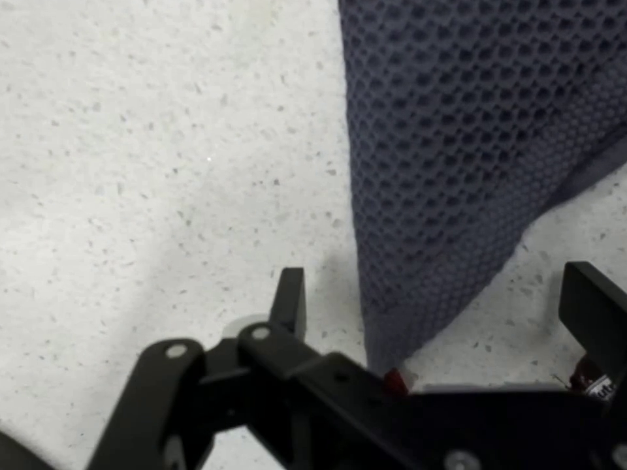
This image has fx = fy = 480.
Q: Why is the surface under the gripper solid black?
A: It isn't black; the surface is a pale off-white with small grey speckles.
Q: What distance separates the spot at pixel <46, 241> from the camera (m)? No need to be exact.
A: Looks like 0.21 m.
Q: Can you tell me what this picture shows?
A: A black robotic gripper is positioned over a pale speckled surface, with a dark, textured cloth hanging or lying in front of it and bits of red objects partly hidden behind the gripper.
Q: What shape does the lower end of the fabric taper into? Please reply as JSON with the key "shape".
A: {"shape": "triangular point"}
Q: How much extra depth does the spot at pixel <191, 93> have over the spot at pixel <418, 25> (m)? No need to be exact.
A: Roughly 0.04 m.
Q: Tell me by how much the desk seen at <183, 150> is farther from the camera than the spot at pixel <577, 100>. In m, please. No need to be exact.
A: By about 0.05 m.
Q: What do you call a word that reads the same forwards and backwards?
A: It's called a palindrome.
